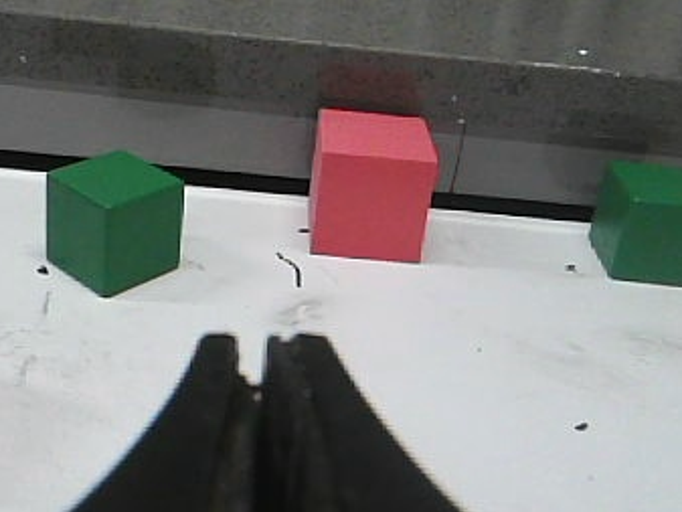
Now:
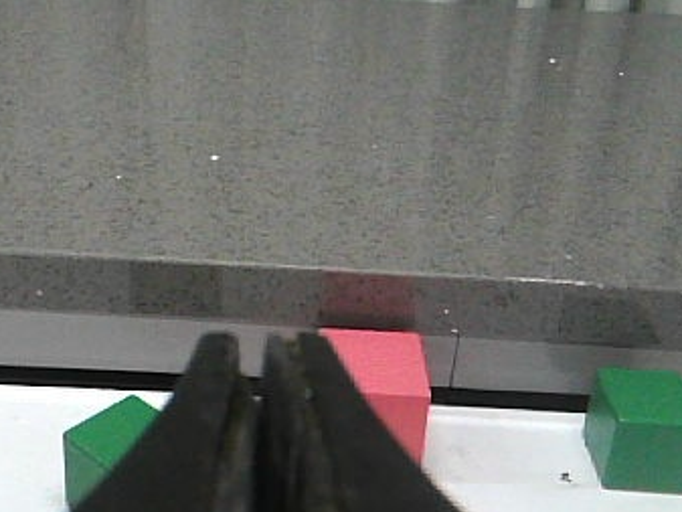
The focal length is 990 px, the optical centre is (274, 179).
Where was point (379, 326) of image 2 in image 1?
[383, 111]
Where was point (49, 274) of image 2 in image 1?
[34, 38]
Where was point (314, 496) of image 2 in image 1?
on the gripper
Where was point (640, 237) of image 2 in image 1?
[656, 45]
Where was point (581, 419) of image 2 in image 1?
[586, 226]
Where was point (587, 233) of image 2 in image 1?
[602, 39]
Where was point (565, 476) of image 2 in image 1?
[571, 267]
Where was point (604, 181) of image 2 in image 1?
[616, 8]
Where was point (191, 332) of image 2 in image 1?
[184, 117]
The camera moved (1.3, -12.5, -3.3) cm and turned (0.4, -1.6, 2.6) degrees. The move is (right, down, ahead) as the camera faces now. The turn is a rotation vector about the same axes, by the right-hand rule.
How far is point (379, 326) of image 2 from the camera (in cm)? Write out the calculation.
Match in image 1: (383, 111)
Lens distortion: small
With the camera's turn undone = (383, 111) rotated by (-0.4, 1.6, -2.6) degrees = (408, 112)
Disparity in y = 112 - 326 = -214 px
Pixels from centre = 112 - 179 = -67 px
Depth = (focal length * move down - pixels from centre * move ahead) / disparity = (990 * (-12.5) - (-67) * (-3.3)) / (-214) = (-12375 - 221.1) / (-214) = -12596.1 / (-214) = 58.9 cm
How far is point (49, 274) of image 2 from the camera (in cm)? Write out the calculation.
Match in image 1: (34, 38)
Lens distortion: small
With the camera's turn undone = (34, 38) rotated by (-0.4, 1.6, -2.6) degrees = (57, 56)
Disparity in y = 56 - 274 = -218 px
Pixels from centre = 56 - 179 = -123 px
Depth = (focal length * move down - pixels from centre * move ahead) / disparity = (990 * (-12.5) - (-123) * (-3.3)) / (-218) = (-12375 - 405.9) / (-218) = -12780.9 / (-218) = 58.6 cm
